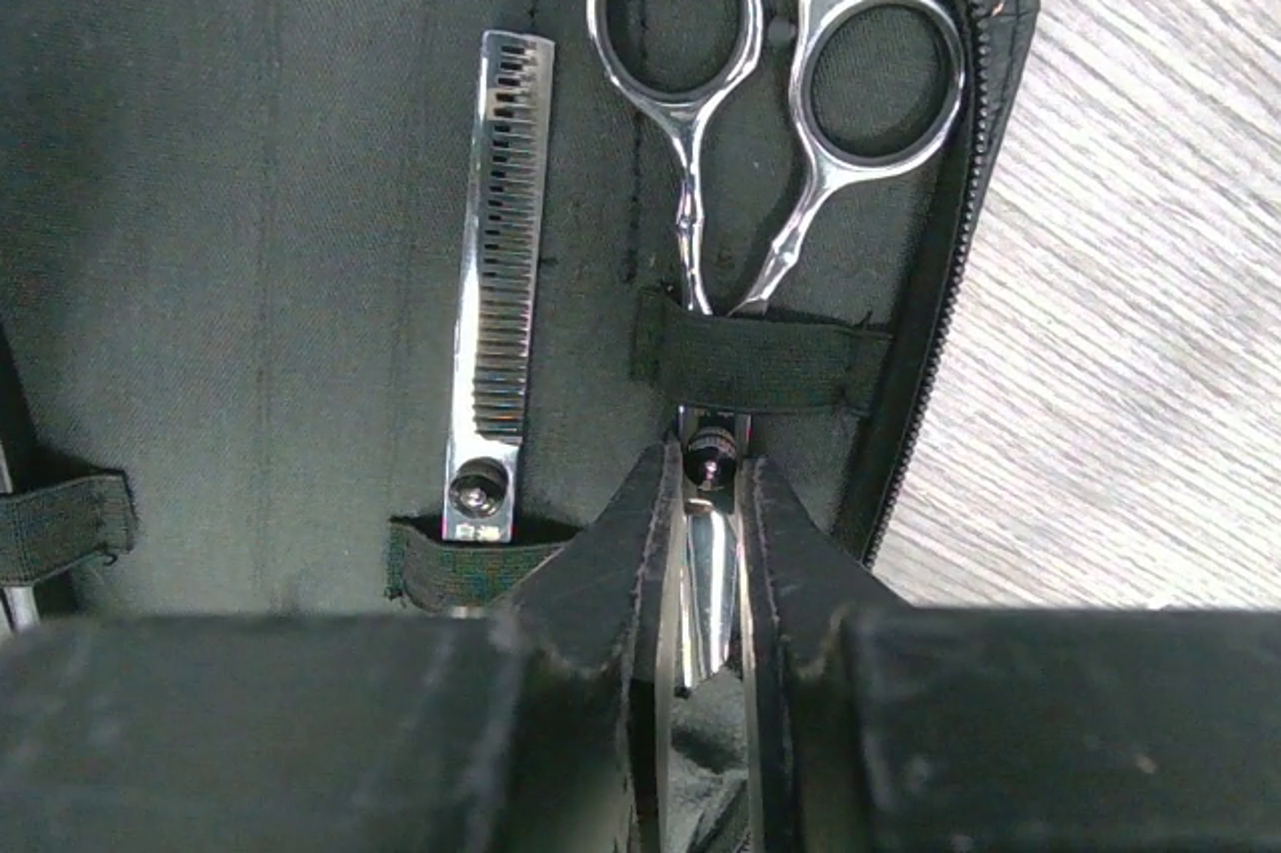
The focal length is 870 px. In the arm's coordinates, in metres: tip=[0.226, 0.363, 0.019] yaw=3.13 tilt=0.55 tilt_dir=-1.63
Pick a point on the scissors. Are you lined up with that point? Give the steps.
Scissors: pixel (707, 581)
Going straight down, the gripper lands at: (715, 466)
Gap right in the image ≈ -0.002 m
Gap up in the image ≈ -0.026 m
Image right, in the arm's axes = (cos(yaw), sin(yaw)) = (cos(3.13), sin(3.13)) = (-1.000, 0.012)
Image up, in the arm's axes = (-sin(yaw), cos(yaw)) = (-0.012, -1.000)
Move = gap right × image right + gap up × image up = -0.002 × (-1.000, 0.012) + (-0.026) × (-0.012, -1.000) = (0.002, 0.026) m
New position = tip + move = (0.226, 0.363) + (0.002, 0.026) = (0.228, 0.389) m
Length of the move = √(0.002² + 0.026²) = 0.026 m
Lined up (within 0.02 m)? 0.026 ≥ 0.02, so no
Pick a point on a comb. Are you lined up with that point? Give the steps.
Comb: pixel (513, 97)
Going straight down, the gripper lands at: (715, 466)
Gap right in the image ≈ -0.032 m
Gap up in the image ≈ 0.062 m
Image right, in the arm's axes = (cos(yaw), sin(yaw)) = (cos(3.13), sin(3.13)) = (-1.000, 0.012)
Image up, in the arm's axes = (-sin(yaw), cos(yaw)) = (-0.012, -1.000)
Move = gap right × image right + gap up × image up = -0.032 × (-1.000, 0.012) + 0.062 × (-0.012, -1.000) = (0.031, -0.062) m
New position = tip + move = (0.226, 0.363) + (0.031, -0.062) = (0.257, 0.301) m
Length of the move = √(0.031² + (-0.062)²) = 0.069 m
Lined up (within 0.02 m)? 0.069 ≥ 0.02, so no
